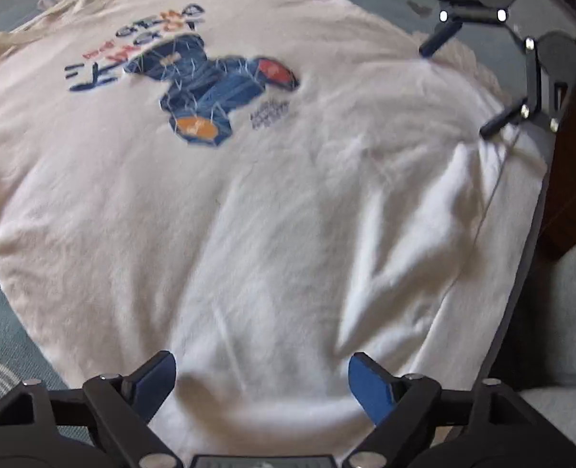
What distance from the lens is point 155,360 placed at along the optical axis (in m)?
0.121

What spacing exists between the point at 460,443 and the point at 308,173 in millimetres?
174

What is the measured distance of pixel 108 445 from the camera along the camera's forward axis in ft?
0.208

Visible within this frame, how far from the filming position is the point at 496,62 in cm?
34.8

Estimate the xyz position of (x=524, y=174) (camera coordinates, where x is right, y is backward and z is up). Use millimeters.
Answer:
(207, -262, 58)

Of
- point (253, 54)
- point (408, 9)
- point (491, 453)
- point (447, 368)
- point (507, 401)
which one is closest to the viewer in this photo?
point (491, 453)

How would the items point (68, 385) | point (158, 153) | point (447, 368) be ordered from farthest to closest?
point (158, 153) → point (447, 368) → point (68, 385)

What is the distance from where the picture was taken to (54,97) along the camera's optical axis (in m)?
0.217

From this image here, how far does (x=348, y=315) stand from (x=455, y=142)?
17.1 centimetres

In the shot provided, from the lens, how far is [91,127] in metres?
0.208

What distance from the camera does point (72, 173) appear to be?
19.0 cm

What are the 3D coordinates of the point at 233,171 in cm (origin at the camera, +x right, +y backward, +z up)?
(-3.1, -20.6, 3.7)

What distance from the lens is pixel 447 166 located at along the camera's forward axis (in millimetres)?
241

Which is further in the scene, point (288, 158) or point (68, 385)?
point (288, 158)

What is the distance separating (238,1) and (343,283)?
11.43 inches

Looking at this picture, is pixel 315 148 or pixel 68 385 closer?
pixel 68 385

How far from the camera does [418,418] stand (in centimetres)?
7.3

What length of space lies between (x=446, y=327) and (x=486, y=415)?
0.125 meters

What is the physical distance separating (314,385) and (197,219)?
0.349 ft

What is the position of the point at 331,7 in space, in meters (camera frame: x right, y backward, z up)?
(0.048, -0.315, 0.235)

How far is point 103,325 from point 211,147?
4.74 inches

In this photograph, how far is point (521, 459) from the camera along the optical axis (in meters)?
0.051

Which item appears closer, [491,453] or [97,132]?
[491,453]
